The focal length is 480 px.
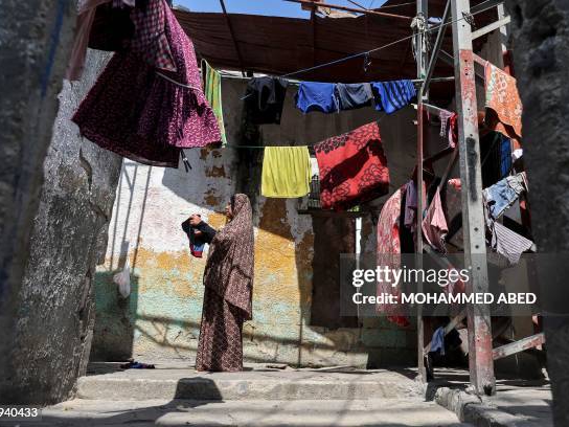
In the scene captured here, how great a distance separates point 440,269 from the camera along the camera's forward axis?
479 centimetres

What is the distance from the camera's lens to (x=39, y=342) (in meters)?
3.27

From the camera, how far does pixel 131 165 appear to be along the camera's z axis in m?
7.25

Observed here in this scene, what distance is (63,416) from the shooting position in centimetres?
325

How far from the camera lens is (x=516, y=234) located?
4.28 m

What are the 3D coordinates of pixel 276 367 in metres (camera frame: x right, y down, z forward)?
(-0.10, 1.97, 6.11)

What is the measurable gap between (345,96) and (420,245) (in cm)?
230

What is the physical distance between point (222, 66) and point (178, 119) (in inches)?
156

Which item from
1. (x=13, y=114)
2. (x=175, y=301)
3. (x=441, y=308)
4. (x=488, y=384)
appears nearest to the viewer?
(x=13, y=114)

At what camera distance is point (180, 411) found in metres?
3.54

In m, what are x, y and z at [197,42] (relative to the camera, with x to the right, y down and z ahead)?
(-1.19, -2.32, 6.50)

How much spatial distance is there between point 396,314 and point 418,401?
47.0 inches

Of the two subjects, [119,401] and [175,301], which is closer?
[119,401]

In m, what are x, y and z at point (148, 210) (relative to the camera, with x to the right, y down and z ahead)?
(-2.03, -0.04, 7.10)

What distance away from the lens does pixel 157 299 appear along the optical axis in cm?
682

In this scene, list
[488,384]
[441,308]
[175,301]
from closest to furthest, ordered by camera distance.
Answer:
[488,384] → [441,308] → [175,301]

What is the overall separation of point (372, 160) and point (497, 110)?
2.08 meters

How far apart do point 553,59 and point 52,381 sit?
3667 millimetres

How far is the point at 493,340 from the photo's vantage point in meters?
4.47

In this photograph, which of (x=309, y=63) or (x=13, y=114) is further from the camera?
(x=309, y=63)

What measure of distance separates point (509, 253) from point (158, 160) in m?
3.03

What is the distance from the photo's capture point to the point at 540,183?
1362 mm
